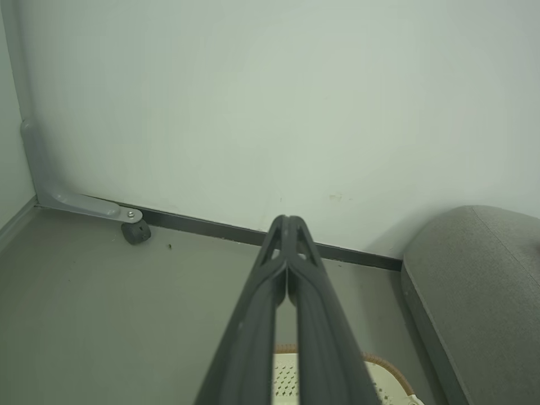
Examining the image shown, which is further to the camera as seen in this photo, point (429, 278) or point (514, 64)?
point (429, 278)

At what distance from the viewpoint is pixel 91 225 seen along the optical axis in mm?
709

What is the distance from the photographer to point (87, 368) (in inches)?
18.44

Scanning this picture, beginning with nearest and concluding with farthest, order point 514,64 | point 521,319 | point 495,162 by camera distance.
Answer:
point 521,319, point 514,64, point 495,162

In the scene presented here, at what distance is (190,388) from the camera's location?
1.565 feet

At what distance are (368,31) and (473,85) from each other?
0.25 m

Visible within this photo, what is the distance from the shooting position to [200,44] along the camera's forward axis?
505 millimetres

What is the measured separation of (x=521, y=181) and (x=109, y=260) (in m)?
1.05

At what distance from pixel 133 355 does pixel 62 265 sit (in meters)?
0.27

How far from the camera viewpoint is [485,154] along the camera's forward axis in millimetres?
615

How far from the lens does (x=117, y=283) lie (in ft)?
2.00

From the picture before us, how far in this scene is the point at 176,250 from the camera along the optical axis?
72.5cm

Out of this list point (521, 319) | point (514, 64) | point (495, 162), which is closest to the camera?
point (521, 319)

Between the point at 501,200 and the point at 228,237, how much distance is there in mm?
764

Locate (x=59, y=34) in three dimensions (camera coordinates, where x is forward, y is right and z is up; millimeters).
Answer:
(497, -374, 299)

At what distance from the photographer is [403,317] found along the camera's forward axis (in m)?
0.74

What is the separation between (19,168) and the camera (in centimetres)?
57.0

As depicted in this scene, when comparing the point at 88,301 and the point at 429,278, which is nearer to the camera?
the point at 88,301

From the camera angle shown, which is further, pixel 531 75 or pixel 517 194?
pixel 517 194

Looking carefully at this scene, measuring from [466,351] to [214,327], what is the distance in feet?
1.71

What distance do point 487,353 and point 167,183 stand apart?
2.514ft

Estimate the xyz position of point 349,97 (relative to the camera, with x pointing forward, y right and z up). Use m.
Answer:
(0.553, 0.162, 0.213)

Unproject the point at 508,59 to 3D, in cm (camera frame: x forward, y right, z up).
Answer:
(49.1, 46.2, 28.1)
